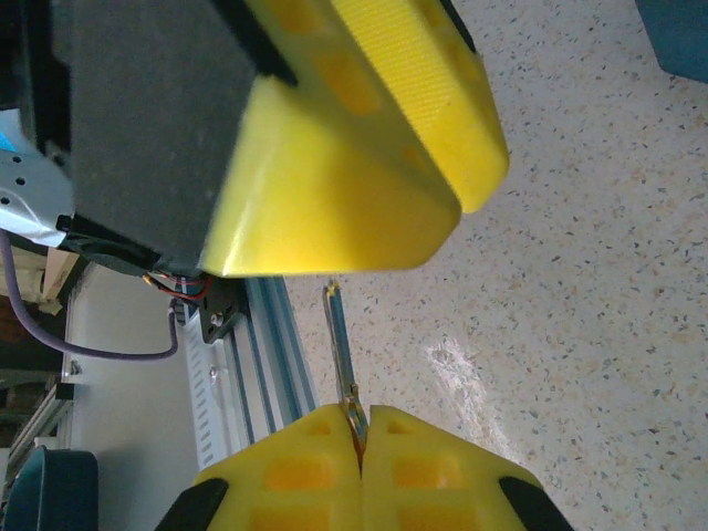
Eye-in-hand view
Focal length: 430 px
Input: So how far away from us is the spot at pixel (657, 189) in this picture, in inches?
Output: 7.6
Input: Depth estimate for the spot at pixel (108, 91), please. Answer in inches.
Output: 2.4
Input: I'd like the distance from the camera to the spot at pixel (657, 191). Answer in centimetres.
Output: 19.3
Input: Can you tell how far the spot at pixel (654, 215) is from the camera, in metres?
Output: 0.192
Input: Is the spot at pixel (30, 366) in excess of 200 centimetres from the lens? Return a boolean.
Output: true
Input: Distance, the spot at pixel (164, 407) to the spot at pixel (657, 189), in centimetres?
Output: 49.4
